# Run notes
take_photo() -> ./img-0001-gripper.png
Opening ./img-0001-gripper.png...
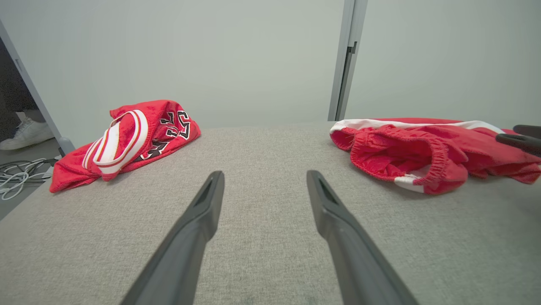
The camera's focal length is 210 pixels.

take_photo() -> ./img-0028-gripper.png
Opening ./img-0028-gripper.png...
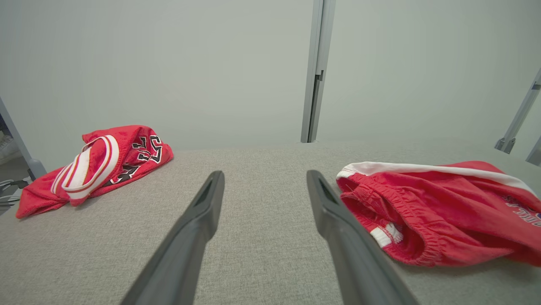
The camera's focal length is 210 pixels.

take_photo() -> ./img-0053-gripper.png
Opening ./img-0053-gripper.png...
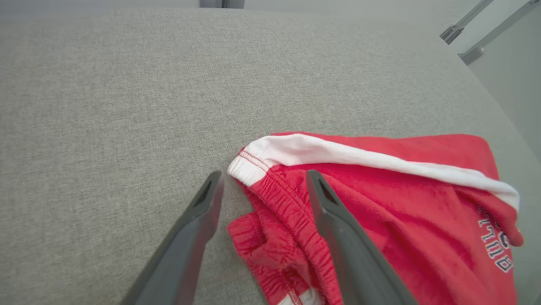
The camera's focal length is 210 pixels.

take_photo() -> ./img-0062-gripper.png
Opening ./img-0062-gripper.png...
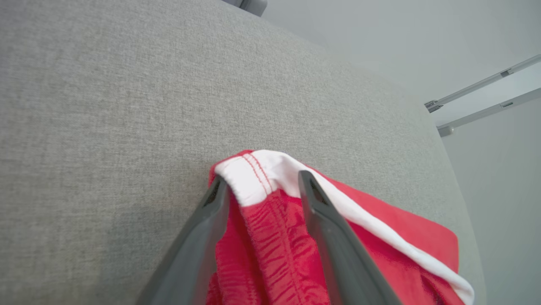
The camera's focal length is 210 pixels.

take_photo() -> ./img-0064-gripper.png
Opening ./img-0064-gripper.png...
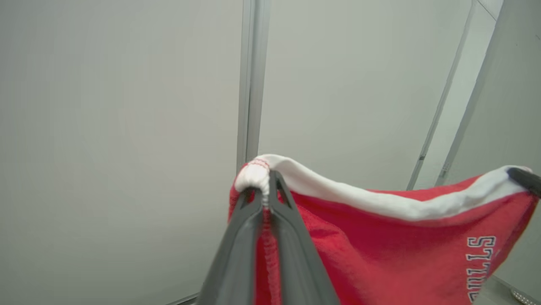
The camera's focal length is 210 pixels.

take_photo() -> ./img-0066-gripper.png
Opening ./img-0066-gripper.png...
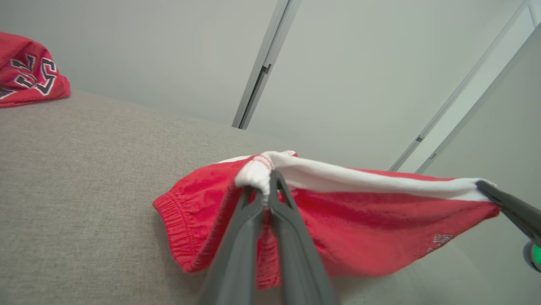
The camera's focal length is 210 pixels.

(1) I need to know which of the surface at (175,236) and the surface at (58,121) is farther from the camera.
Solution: surface at (58,121)
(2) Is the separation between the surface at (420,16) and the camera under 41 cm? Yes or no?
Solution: no
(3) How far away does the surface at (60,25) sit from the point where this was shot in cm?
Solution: 47.1
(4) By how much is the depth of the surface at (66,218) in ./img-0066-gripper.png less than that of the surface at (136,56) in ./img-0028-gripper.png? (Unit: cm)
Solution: 42.4
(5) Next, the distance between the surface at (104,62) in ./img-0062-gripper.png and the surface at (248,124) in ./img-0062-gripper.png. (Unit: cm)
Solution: 10.2
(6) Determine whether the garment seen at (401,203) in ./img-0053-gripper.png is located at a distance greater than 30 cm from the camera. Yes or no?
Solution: no
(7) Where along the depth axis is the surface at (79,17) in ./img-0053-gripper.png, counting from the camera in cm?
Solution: 19.9
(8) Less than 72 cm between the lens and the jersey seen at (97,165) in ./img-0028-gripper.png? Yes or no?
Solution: yes
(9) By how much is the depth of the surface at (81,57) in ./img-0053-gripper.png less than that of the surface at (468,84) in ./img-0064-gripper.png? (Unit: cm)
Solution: 74.6
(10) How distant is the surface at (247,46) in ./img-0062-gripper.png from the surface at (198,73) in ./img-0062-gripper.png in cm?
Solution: 7.2
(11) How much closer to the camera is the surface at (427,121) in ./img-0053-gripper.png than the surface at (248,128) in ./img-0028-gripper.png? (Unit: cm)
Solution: 47.6
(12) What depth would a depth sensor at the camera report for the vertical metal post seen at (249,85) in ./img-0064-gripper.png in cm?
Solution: 51.3
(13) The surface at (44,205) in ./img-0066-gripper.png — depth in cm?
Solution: 16.0
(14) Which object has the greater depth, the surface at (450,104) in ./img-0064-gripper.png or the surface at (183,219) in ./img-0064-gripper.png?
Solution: surface at (450,104) in ./img-0064-gripper.png
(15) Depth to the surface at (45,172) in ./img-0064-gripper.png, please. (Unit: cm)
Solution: 36.8
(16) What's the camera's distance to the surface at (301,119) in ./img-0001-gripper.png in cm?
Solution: 73.9
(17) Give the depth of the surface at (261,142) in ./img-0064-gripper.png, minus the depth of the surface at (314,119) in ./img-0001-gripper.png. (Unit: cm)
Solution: -14.7
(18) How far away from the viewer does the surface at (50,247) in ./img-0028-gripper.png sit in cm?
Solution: 22.0
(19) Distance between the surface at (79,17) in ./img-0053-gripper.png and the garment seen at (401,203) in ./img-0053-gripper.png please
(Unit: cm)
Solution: 33.5
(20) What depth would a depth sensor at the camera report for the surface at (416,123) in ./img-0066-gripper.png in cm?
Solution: 109.0
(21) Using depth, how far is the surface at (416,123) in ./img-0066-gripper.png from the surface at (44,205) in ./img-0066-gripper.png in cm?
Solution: 134.8
